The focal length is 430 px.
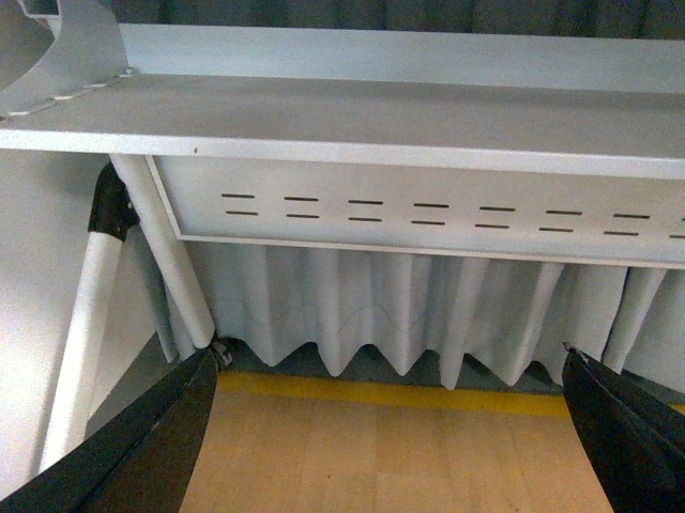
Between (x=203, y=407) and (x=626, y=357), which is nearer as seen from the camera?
(x=203, y=407)

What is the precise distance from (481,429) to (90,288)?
633 millimetres

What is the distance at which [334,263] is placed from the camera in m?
0.73

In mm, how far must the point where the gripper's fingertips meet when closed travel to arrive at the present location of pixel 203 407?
41

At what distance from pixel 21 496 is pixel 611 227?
23.76 inches

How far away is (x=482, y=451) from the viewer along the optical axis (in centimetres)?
69.7

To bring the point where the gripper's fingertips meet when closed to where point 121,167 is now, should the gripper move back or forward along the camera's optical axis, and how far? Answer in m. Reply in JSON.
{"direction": "forward", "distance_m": 0.357}

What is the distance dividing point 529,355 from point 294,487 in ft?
1.45

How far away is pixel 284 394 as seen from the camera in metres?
0.76

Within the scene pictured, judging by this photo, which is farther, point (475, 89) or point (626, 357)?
point (626, 357)

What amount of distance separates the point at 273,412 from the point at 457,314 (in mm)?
358

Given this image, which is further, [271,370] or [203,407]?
[271,370]

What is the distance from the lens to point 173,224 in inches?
21.73

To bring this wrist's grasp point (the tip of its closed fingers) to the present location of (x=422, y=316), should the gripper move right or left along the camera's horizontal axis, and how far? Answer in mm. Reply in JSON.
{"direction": "right", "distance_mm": 132}

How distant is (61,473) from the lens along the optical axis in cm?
6.3

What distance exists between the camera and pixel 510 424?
28.83 inches

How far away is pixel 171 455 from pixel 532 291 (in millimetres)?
715

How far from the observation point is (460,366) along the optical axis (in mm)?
788

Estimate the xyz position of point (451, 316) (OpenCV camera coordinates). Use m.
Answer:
(0.185, 0.092, 0.725)

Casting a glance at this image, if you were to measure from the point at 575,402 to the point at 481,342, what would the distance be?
75.2cm

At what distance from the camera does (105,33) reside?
0.46m

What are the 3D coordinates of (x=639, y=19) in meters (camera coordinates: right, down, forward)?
(0.341, -0.279, 0.486)

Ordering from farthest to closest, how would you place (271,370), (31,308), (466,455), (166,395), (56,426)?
(271,370) → (466,455) → (31,308) → (56,426) → (166,395)

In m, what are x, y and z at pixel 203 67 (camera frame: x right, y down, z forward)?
(-0.161, -0.227, 0.493)

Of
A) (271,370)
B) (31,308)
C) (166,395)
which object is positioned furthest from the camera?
(271,370)

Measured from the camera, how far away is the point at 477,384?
78.8 cm

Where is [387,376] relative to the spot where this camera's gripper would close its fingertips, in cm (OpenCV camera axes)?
(7.7, 19.2, 69.8)
